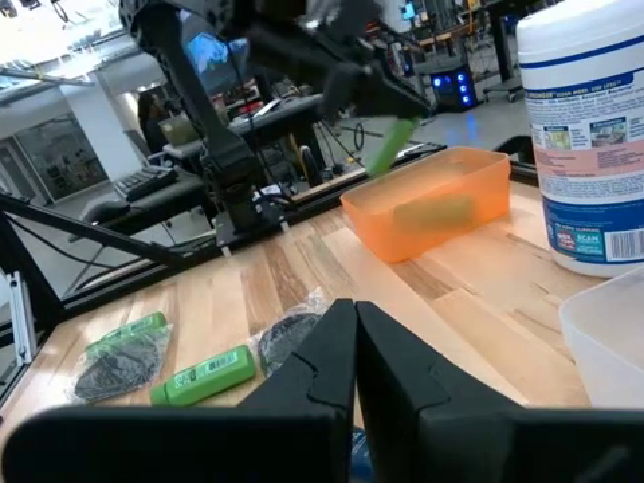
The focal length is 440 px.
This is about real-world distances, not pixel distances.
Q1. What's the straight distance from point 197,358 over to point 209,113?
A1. 39.2 centimetres

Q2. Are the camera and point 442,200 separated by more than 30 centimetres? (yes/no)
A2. yes

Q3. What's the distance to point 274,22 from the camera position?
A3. 45.4 centimetres

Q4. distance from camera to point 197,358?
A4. 46.9 centimetres

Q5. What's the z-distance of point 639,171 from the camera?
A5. 31.4 centimetres

